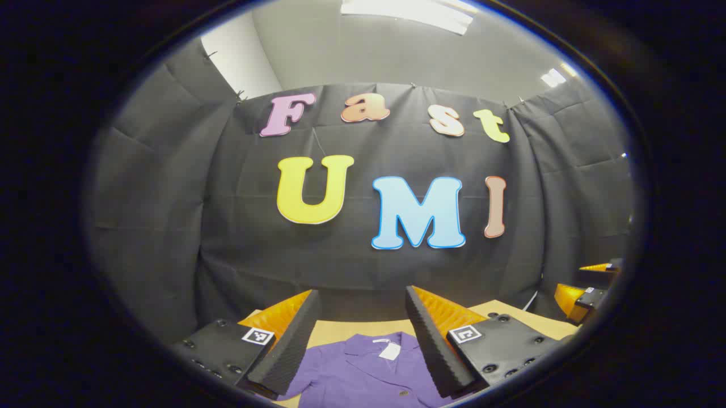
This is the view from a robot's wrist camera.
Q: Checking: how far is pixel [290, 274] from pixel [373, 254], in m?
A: 0.338m
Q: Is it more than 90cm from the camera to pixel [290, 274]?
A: no
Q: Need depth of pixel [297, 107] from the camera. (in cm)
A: 69.1cm
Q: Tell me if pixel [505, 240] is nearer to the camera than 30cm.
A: no
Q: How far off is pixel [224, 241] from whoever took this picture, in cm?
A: 63.3cm
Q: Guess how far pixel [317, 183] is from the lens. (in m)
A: 0.661m
